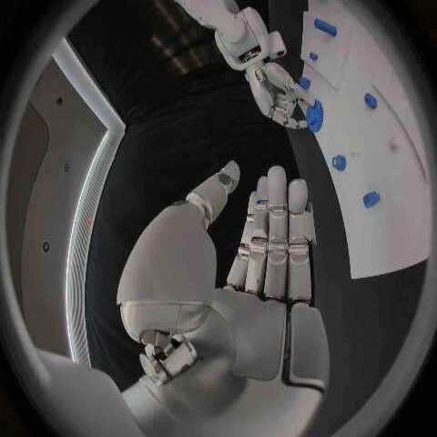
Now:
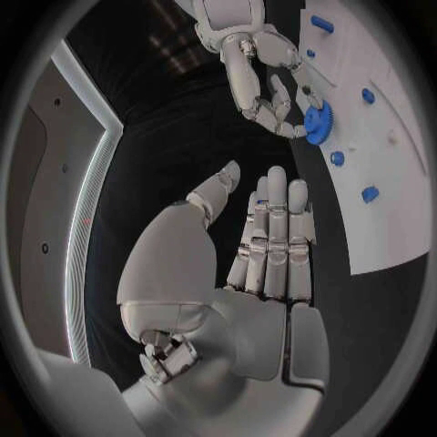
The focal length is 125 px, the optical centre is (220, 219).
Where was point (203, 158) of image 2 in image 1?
[204, 159]
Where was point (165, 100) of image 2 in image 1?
[166, 101]
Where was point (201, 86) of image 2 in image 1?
[202, 86]
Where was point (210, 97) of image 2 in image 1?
[211, 98]
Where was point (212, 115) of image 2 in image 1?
[213, 115]
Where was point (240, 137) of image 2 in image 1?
[241, 137]
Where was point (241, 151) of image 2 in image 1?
[242, 152]
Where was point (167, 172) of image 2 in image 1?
[167, 172]
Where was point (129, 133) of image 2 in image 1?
[131, 133]
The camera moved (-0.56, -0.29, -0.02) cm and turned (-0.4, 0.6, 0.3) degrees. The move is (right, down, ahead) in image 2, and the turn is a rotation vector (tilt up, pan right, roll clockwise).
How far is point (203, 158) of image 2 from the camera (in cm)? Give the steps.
Same point in image 1: (204, 159)
Lens distortion: too large to triangulate
Estimated depth ≈ 81.3 cm
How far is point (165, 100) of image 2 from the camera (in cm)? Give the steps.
Same point in image 1: (166, 101)
Lens distortion: too large to triangulate
Estimated depth ≈ 125.8 cm
